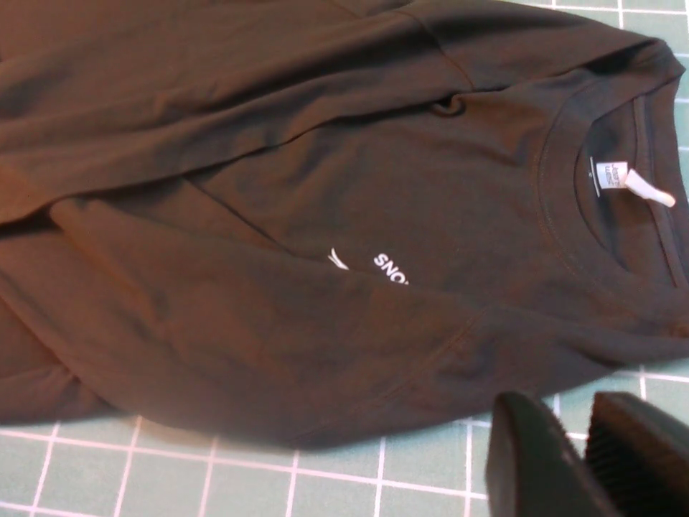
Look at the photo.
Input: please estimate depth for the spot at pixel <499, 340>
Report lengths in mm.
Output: 393 mm.
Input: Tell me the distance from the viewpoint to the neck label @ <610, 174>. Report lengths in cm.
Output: 43.7 cm.
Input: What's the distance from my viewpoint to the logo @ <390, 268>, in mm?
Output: 417 mm.
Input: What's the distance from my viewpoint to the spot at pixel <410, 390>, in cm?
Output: 38.2 cm.
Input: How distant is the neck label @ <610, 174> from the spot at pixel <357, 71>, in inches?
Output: 7.4 in.
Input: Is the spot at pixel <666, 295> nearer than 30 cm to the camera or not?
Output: No.
